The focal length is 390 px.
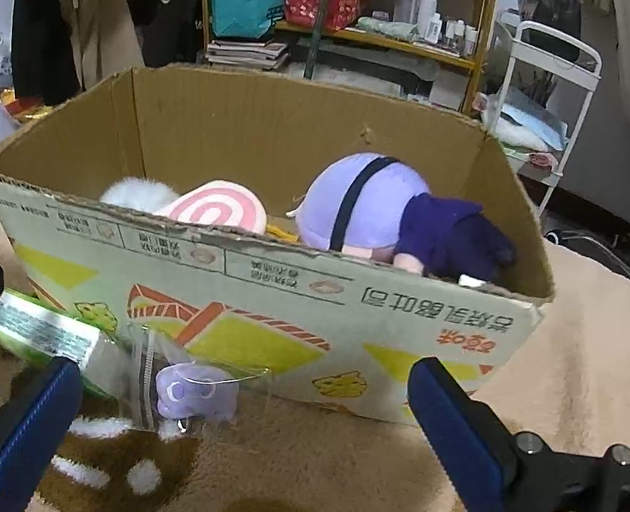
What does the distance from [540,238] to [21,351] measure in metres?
0.24

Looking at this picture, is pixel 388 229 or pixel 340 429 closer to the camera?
pixel 388 229

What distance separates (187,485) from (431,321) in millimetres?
134

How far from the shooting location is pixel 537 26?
536mm

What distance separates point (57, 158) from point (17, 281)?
103mm

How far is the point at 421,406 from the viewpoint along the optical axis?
10.3cm

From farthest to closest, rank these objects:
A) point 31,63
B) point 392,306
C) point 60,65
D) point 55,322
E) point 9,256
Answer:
point 60,65 → point 31,63 → point 9,256 → point 55,322 → point 392,306

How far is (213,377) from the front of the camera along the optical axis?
0.17 meters

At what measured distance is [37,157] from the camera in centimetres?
16.0

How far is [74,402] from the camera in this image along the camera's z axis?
3.45 inches

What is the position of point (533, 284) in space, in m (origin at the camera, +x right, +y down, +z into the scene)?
(0.088, 0.012, 0.137)

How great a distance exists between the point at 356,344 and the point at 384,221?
0.05 metres

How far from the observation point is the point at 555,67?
1.861ft

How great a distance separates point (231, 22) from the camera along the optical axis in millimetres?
802

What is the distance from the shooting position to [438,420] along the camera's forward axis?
9.2 cm

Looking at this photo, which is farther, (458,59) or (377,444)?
(458,59)

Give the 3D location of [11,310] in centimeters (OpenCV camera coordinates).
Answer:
(-14.6, 2.8, 14.6)
